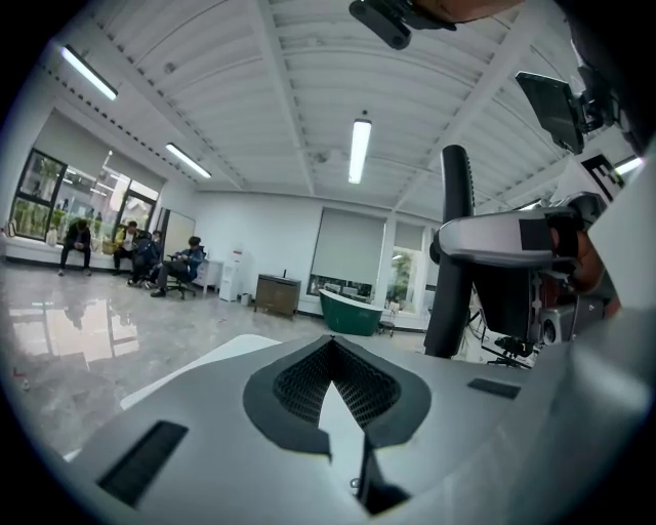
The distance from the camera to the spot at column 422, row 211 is 10.3 ft.
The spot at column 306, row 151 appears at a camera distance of 6.3 ft.
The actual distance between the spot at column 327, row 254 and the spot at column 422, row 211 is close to 7.9 ft.
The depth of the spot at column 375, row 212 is 11.2 ft.
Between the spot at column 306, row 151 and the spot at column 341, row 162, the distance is 1.9 ft.
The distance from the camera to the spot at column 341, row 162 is 7.3 ft.
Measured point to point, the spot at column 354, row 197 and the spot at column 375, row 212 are 2.1 ft apart.
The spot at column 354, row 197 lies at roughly 10.5 ft from the camera.
